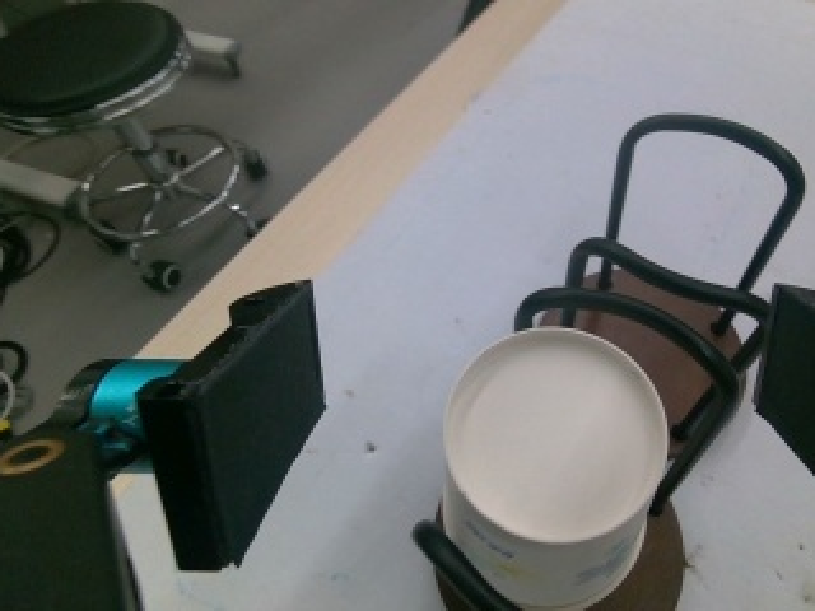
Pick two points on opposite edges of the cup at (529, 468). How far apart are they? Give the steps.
True span ~ 4.9 cm
Edges: (448, 466), (664, 472)
Span in pixels = sqrt((664 - 448)**2 + (472 - 466)**2) = 216 px
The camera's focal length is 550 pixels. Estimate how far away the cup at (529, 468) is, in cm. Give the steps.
Distance from the camera = focal length * true span / span in pixels = 550 * 4.9 / 216 = 12.5 cm
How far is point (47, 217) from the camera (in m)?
1.272
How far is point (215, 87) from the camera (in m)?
1.456
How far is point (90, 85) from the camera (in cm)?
80.3
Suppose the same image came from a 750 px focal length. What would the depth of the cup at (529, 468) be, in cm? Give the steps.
Distance from the camera = focal length * true span / span in pixels = 750 * 4.9 / 216 = 17.0 cm
